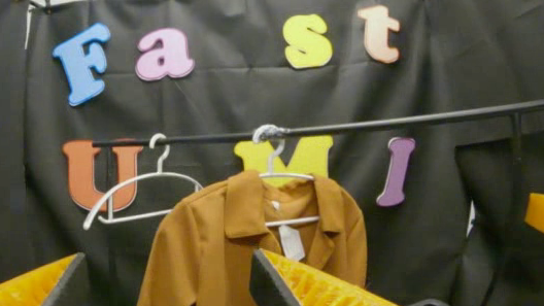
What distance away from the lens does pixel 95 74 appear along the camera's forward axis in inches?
41.32

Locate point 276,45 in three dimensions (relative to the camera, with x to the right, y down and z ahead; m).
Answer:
(0.029, -0.428, 1.140)

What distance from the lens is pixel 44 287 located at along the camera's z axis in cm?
10.3

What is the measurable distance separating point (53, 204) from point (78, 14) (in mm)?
866

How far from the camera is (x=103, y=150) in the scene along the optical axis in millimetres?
1063

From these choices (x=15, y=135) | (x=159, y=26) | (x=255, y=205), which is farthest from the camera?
(x=159, y=26)

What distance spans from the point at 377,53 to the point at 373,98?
18.9 cm

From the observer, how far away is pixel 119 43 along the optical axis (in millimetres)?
1070

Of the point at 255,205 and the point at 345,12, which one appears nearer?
the point at 255,205

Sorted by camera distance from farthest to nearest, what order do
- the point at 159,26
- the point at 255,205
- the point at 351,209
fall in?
the point at 159,26, the point at 351,209, the point at 255,205

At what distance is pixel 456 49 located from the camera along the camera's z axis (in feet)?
3.34

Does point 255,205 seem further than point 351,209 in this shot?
No

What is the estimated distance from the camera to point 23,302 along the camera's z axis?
0.09 metres

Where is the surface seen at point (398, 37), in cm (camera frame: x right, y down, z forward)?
(50.8, -46.4, 113.7)

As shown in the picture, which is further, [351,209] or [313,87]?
[313,87]

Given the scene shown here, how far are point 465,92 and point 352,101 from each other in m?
0.43

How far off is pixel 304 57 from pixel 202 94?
1.289 feet

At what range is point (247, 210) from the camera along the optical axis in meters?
0.51

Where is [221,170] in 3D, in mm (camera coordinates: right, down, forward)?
(-168, 67, 1105)

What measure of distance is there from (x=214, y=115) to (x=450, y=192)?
0.95 metres

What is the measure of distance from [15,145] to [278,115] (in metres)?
0.94

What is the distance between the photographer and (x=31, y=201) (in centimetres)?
99.3

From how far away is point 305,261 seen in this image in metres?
0.57
